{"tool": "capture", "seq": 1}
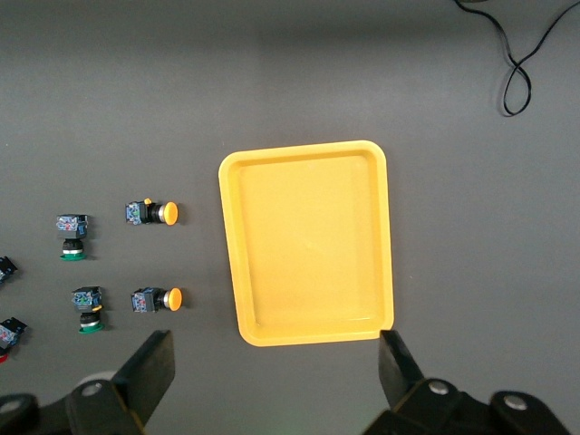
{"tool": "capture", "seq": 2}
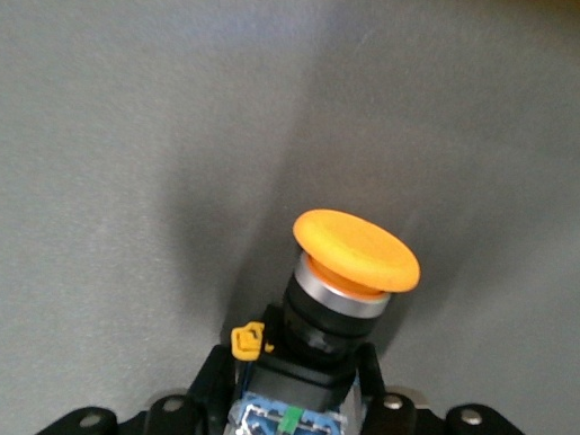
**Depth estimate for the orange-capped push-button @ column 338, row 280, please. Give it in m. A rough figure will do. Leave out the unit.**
0.12

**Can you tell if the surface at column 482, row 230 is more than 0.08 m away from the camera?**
Yes.

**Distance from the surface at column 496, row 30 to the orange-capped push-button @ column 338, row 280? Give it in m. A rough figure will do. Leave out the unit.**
0.09

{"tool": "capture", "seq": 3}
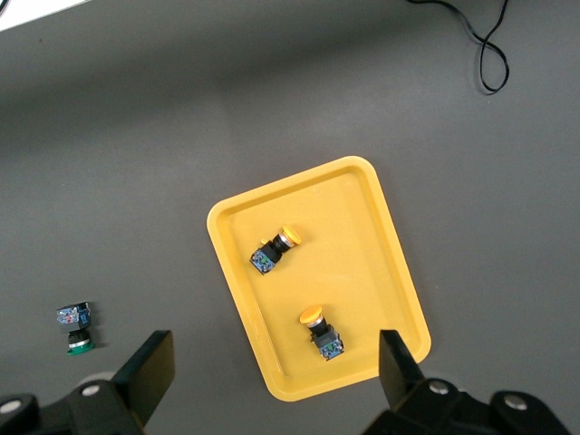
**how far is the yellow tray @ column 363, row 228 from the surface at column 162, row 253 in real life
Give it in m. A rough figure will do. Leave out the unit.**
0.33

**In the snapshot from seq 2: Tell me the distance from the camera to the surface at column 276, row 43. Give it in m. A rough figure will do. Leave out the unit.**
0.13

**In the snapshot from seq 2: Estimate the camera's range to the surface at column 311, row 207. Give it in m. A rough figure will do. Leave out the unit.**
0.14

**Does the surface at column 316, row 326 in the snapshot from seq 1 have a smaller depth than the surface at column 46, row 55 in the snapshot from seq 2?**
No.

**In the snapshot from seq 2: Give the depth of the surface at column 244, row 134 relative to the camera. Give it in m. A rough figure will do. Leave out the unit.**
0.14

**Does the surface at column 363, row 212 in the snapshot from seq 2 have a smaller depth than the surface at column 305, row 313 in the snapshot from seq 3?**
Yes.

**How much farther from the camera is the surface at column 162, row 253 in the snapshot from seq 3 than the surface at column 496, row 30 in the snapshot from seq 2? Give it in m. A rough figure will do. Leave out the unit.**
0.44

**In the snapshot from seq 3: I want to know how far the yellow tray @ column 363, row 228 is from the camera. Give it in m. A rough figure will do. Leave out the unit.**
0.55

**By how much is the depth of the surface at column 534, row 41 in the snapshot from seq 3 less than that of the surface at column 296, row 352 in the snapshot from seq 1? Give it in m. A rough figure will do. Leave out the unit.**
0.13

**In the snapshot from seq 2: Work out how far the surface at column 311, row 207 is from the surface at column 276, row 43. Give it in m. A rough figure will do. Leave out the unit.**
0.05

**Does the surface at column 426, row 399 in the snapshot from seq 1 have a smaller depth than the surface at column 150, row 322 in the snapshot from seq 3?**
Yes.

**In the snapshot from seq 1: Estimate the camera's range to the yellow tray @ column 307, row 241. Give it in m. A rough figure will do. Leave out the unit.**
0.60

